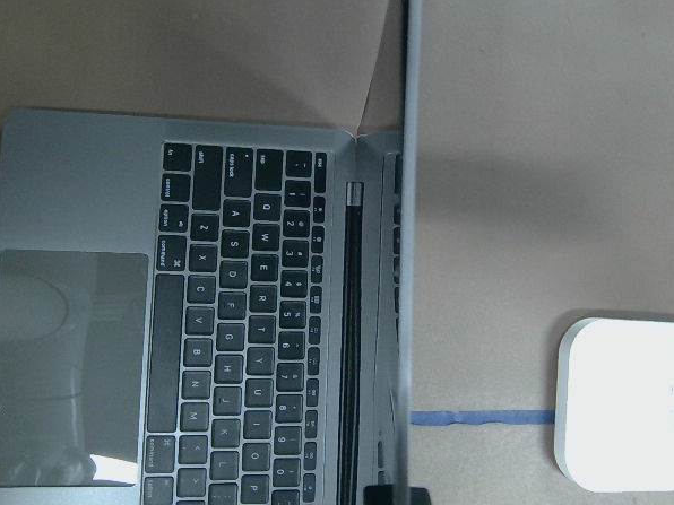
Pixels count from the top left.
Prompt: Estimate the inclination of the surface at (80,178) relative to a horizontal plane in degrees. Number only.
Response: 1

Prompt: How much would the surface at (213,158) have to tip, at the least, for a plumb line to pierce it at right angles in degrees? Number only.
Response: 0

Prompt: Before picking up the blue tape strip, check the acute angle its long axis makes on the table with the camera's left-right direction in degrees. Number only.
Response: 3

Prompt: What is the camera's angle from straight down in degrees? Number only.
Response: 9

